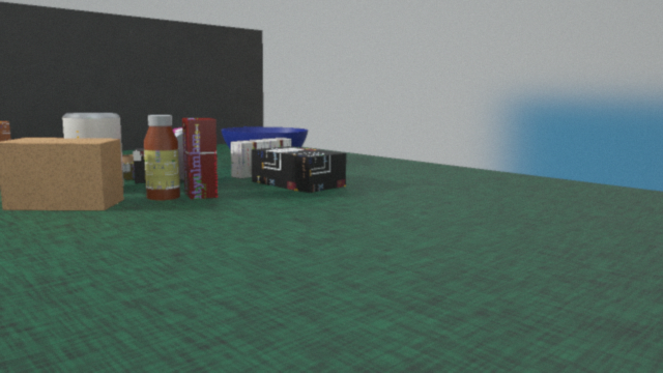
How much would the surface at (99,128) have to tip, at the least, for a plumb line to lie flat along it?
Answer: 0 deg
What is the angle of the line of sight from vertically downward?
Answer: 80 deg
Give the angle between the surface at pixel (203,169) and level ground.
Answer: 90 deg
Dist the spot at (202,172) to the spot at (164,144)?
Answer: 61 mm
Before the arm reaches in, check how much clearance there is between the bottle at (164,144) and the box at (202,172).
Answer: 8 mm
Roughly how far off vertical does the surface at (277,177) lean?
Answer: 0 deg
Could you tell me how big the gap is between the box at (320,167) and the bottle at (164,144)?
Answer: 142 mm
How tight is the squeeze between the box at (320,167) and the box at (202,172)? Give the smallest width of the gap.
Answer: 98 mm
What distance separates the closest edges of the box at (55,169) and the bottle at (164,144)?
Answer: 29 mm
